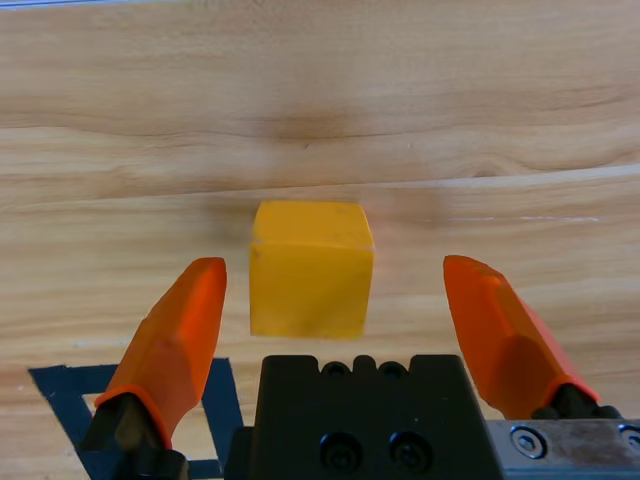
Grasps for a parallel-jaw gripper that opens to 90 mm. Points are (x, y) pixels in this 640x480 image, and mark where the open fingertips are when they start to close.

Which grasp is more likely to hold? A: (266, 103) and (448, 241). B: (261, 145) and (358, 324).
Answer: B

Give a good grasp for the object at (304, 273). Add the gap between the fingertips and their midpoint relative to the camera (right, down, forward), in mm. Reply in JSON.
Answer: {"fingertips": [[230, 247], [382, 255]], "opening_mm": 60, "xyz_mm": [-5, 1, 156]}

